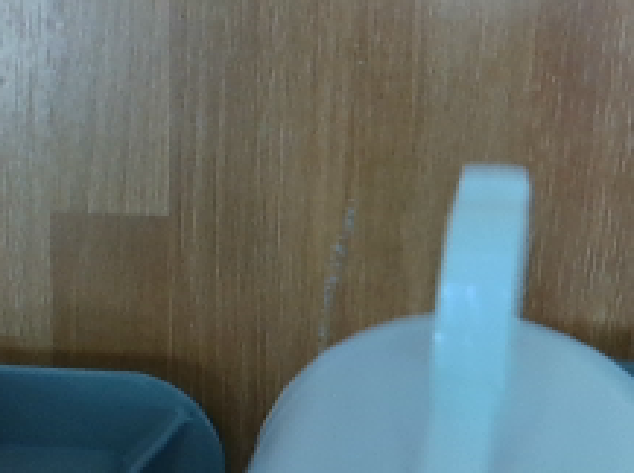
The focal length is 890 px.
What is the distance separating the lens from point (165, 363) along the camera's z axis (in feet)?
0.72

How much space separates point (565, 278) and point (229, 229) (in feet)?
0.26

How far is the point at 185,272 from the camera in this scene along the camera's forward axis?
21.5cm

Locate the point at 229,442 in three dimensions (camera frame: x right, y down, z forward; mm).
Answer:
(-21, 51, 223)

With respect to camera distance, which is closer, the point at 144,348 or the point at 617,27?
the point at 617,27

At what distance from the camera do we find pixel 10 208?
214 mm

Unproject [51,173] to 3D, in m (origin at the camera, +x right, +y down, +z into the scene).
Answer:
(-0.061, -0.015, 0.212)

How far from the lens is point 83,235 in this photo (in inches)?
8.44

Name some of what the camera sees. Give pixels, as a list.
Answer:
- small white plastic cup (457, 442)

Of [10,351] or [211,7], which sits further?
[10,351]

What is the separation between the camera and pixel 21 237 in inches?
8.48

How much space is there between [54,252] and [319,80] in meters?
0.07

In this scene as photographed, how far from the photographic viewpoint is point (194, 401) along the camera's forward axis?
208 millimetres

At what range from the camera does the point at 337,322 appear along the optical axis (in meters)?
0.21

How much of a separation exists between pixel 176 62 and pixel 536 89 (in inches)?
3.21

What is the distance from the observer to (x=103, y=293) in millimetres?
217

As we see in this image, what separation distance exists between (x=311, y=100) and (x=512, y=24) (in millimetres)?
48
